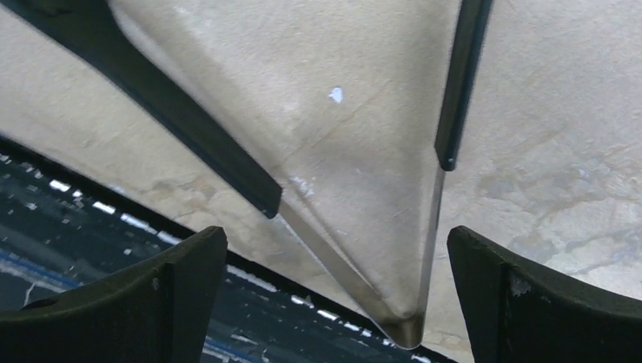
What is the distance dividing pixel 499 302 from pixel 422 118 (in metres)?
0.08

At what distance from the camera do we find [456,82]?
5.41 inches

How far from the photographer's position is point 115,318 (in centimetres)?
7.8

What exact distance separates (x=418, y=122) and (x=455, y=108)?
0.02 metres

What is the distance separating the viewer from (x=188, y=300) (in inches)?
4.48

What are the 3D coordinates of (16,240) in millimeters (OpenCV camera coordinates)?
(-153, 30, 194)

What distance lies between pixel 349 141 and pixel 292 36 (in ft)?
0.15

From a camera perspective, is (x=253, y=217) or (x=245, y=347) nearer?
(x=253, y=217)

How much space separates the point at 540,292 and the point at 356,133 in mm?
93

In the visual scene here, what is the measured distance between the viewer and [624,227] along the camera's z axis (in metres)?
0.17

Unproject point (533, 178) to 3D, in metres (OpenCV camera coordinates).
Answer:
(0.092, -0.001, 0.157)

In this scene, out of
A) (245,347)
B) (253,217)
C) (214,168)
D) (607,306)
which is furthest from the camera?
(245,347)

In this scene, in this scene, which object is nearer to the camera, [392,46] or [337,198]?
[392,46]

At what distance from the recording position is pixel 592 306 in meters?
0.07

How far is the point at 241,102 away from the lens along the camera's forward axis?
0.498 feet

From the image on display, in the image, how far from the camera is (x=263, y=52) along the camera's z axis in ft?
0.46

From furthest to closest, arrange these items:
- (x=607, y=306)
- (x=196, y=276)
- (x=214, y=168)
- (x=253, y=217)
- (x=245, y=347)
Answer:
(x=245, y=347), (x=253, y=217), (x=214, y=168), (x=196, y=276), (x=607, y=306)

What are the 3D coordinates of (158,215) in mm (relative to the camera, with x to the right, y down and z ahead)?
(-78, 17, 185)

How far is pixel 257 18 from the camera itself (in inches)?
5.33

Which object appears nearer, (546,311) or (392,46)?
(546,311)

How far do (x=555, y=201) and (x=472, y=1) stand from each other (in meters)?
0.10

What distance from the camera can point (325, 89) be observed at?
0.15m

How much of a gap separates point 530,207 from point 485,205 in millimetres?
21
